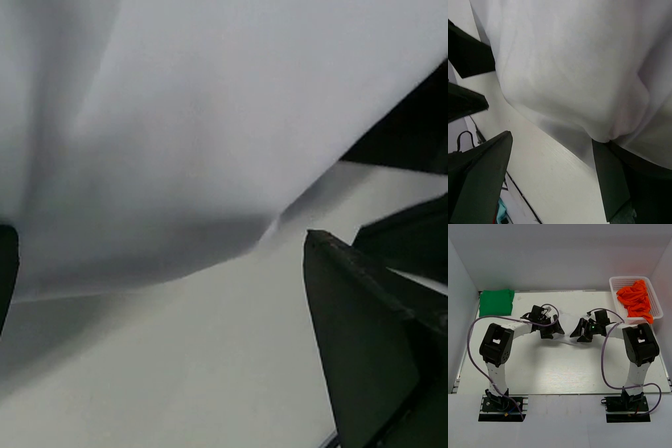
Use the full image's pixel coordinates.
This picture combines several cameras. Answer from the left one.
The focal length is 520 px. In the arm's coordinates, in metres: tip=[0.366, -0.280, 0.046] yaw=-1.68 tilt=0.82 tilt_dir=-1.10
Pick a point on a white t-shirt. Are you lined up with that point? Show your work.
White t-shirt: at (159, 58)
Where the gripper would land, going straight down: (142, 231)
Offset right in the picture ≈ 0.008 m
Offset up in the picture ≈ 0.050 m
Picture right, in the arm's axes = (cos(yaw), sin(yaw)) = (cos(-1.68), sin(-1.68)) = (-0.109, -0.994)
Picture up, in the arm's axes = (-sin(yaw), cos(yaw)) = (0.994, -0.109)
Move = offset right × picture right + offset up × picture up = 0.008 × (-0.109, -0.994) + 0.050 × (0.994, -0.109) = (0.049, -0.013) m
New position = tip + move = (0.366, -0.280) + (0.049, -0.013) = (0.415, -0.293) m
Length of the move = √(0.049² + (-0.013)²) = 0.051 m
Lined up (within 0.02 m)? 0.051 ≥ 0.02, so no
